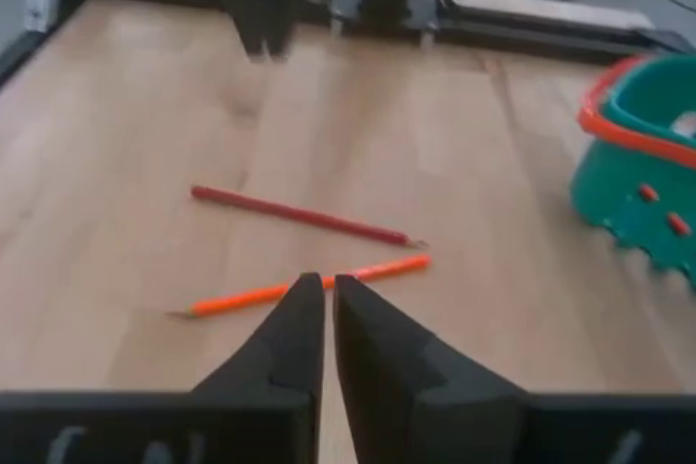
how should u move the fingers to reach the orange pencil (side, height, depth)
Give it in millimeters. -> 54mm left / 91mm down / 153mm forward
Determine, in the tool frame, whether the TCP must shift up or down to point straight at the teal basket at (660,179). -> down
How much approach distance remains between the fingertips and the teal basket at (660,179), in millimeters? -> approx. 201mm
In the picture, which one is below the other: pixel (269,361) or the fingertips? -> pixel (269,361)
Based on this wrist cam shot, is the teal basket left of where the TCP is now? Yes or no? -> no
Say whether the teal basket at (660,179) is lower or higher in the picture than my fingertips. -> higher
